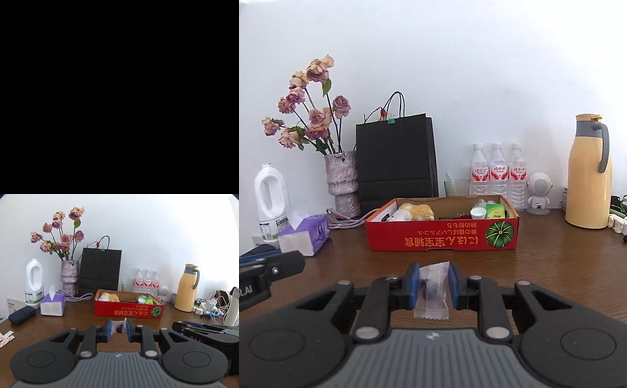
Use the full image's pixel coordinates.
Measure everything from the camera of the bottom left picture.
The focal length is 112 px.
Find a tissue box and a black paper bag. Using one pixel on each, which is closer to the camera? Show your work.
Tissue box: pixel (53, 304), depth ~ 39.1 cm
Black paper bag: pixel (99, 271), depth ~ 67.0 cm
Comparison: 39.1 < 67.0
Closer to the camera: tissue box
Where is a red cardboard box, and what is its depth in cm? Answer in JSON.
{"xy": [128, 312], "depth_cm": 48.7}
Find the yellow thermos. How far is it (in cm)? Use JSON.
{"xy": [187, 288], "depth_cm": 61.4}
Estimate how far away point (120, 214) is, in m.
0.680
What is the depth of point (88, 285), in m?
0.683
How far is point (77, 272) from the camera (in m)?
0.690
